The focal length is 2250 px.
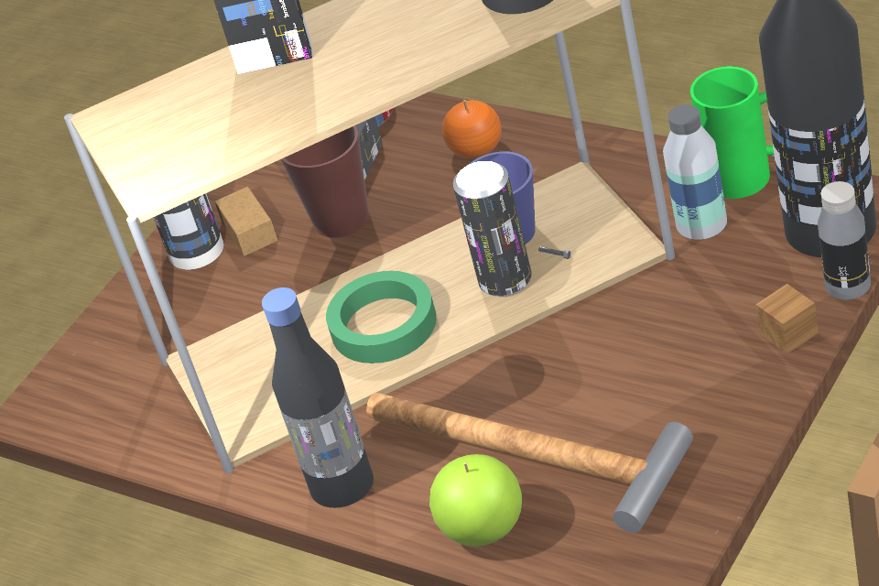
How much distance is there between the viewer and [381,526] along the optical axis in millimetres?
2000

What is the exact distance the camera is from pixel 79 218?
359.2cm

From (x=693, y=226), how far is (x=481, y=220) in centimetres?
22.1

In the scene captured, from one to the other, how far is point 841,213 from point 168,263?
714 mm

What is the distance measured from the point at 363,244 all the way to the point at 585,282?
254mm

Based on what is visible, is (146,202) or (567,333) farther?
(567,333)

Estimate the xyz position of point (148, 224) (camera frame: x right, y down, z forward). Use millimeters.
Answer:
(-459, -108, 3543)

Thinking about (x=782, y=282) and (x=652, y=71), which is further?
(x=652, y=71)

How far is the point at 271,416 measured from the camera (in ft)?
6.960

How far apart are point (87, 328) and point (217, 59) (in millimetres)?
385

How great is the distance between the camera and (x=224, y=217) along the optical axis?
2324 millimetres

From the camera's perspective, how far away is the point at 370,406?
6.838 feet

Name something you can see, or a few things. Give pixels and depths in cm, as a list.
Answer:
- can (493, 228): 211.6 cm
- hammer (553, 450): 199.3 cm

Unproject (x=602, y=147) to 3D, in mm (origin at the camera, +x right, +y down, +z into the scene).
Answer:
(169, -150, 2329)

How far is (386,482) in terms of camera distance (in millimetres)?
2038

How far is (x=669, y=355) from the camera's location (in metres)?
2.084

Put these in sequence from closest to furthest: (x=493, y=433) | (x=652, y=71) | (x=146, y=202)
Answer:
1. (x=146, y=202)
2. (x=493, y=433)
3. (x=652, y=71)

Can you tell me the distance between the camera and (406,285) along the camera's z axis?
7.162 feet
